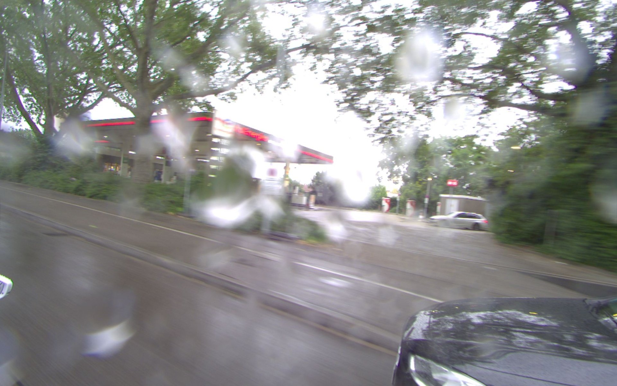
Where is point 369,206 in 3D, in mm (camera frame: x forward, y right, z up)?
(51133, 9617, -773)

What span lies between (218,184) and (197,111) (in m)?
5.80

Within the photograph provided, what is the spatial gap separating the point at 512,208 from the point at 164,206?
17.7 m

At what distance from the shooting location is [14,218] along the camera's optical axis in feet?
30.1

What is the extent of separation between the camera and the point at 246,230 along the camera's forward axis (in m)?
10.3

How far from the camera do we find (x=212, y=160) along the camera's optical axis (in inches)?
500

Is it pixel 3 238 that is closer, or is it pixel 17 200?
pixel 3 238

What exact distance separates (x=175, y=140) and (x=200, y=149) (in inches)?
214

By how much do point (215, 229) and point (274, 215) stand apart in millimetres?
2284

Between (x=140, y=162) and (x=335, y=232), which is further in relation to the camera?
(x=140, y=162)

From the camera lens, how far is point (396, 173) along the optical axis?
58.9 metres

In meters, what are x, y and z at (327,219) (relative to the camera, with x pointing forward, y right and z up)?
(21.97, 1.23, -1.17)

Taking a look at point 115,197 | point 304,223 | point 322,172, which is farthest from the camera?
point 322,172

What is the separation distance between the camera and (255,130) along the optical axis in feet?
78.5

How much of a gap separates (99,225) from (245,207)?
626cm

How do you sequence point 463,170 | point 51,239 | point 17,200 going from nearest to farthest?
1. point 51,239
2. point 17,200
3. point 463,170

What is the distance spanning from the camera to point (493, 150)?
34178 mm

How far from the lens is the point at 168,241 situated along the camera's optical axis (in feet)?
25.0

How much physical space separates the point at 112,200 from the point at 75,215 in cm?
522

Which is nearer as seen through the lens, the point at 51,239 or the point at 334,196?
the point at 51,239

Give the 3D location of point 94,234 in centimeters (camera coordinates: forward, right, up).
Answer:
(742, -503, -74)

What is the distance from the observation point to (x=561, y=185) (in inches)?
462

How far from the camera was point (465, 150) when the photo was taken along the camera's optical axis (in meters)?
37.3
